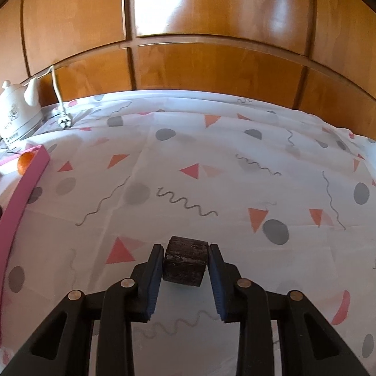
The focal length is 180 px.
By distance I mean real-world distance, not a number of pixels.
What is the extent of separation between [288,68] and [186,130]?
0.28 m

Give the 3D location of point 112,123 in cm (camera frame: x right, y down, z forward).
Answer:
(-12.9, -11.4, 27.6)

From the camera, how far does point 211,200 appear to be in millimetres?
186

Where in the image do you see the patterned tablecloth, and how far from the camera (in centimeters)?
(218,179), 20.7 centimeters

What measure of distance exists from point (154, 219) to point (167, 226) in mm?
14

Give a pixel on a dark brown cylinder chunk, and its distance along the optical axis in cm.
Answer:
(185, 261), 10.6 cm

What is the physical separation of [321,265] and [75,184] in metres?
0.30

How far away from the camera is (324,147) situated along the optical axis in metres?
0.24

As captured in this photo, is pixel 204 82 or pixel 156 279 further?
pixel 204 82

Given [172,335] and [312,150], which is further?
[312,150]

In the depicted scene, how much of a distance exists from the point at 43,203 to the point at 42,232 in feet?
0.15

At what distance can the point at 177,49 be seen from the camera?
29.4cm

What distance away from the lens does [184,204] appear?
182 mm

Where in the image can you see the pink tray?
(13, 225)

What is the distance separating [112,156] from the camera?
9.16 inches

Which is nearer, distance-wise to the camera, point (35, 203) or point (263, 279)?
point (263, 279)

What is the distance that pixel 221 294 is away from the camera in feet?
0.22

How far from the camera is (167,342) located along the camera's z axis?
3.58 inches

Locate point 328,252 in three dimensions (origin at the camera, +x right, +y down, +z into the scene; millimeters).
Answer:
(152, 65, 138)

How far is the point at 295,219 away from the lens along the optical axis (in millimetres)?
170
